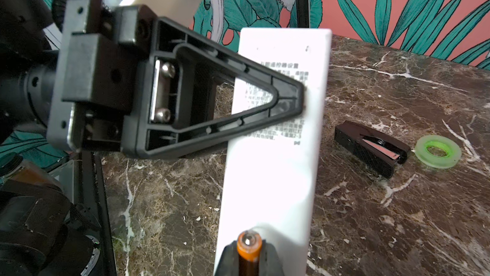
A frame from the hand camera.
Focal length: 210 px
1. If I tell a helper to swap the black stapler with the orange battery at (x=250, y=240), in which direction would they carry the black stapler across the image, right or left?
left
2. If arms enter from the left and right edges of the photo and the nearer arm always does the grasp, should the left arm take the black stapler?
no
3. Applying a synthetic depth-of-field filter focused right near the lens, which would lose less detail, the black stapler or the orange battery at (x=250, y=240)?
the orange battery
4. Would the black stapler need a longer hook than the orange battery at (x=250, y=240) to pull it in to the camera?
yes
